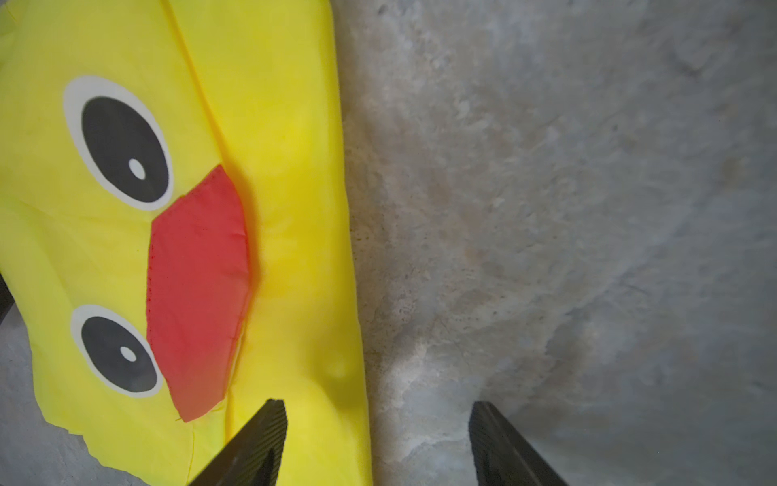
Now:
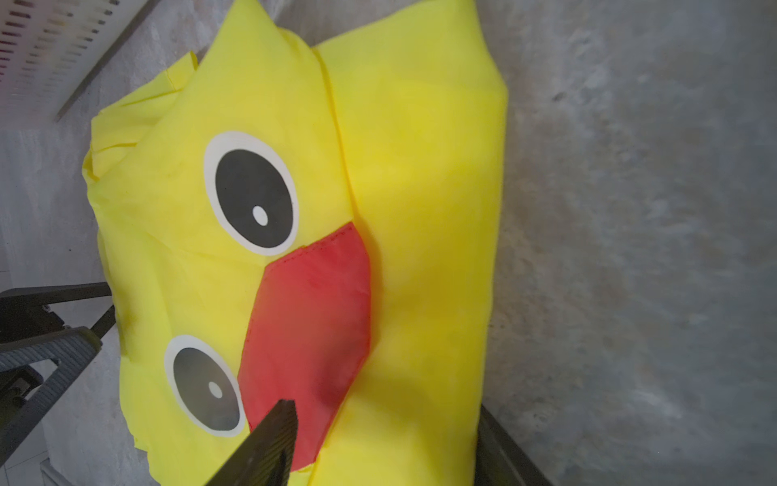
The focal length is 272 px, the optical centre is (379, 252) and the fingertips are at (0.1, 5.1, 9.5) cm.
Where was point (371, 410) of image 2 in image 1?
[268, 337]
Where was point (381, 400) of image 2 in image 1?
[275, 327]
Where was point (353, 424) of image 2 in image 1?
[255, 350]
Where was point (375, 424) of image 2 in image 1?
[275, 347]
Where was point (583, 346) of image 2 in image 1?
[426, 242]
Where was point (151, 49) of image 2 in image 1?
out of view
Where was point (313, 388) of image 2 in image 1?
[213, 333]
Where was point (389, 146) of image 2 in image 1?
[242, 71]
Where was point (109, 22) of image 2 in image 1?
out of view
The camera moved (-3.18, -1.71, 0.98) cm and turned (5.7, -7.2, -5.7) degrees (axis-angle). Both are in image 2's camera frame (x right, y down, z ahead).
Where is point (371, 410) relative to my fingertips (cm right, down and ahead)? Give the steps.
Match in image 1: (268, 337)
Lens distortion: small
Without the rotation = (268, 337) rotated by (-5.7, 7.2, 5.7) degrees = (294, 353)
Shift in x = 294 - 371 = -77 px
Pixels from centre = 294 - 379 = -85 px
Depth = (focal length * move right - pixels from centre * move ahead) / shift = (272 * (-3.18) - (-85) * 0.98) / (-77) = (-864.96 - (-83.3)) / (-77) = -781.66 / (-77) = 10.2 cm
Right of the camera ≈ -0.3 cm
Down from the camera ≈ 5.5 cm
Offset = (right, down, depth) - fingertips = (-0.3, 5.5, 10.2) - (0.1, 5.1, 9.5) = (-0.4, 0.4, 0.7) cm
Is that point where the fingertips would close? yes
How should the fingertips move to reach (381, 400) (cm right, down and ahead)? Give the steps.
Match in image 1: (275, 327)
Lens distortion: small
Without the rotation = (275, 327) rotated by (-5.7, 7.2, 5.7) degrees = (302, 344)
Shift in x = 302 - 381 = -79 px
Pixels from centre = 302 - 379 = -77 px
Depth = (focal length * move right - pixels from centre * move ahead) / shift = (272 * (-3.18) - (-77) * 0.98) / (-79) = (-864.96 - (-75.46)) / (-79) = -789.5 / (-79) = 10.0 cm
Right of the camera ≈ 0.1 cm
Down from the camera ≈ 5.0 cm
Offset = (right, down, depth) - fingertips = (0.1, 5.0, 10.0) - (0.1, 5.1, 9.5) = (0.0, -0.1, 0.5) cm
Is that point where the fingertips would close? yes
